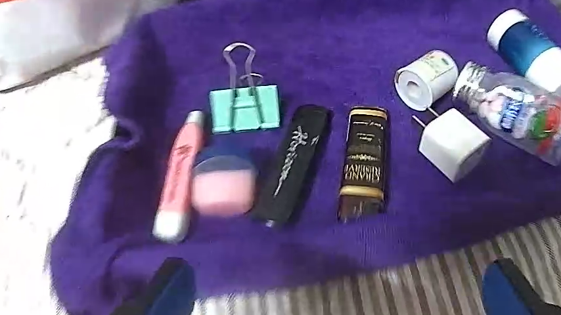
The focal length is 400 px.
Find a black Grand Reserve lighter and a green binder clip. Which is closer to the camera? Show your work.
Black Grand Reserve lighter: pixel (362, 196), depth ≈ 21.1 cm
Green binder clip: pixel (238, 107), depth ≈ 24.3 cm
Depths: 21.1 < 24.3
Closer: black Grand Reserve lighter
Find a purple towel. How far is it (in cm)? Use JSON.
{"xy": [332, 42], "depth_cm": 29.9}
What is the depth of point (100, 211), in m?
0.176
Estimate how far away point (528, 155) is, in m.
0.236
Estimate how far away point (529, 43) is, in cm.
25.6
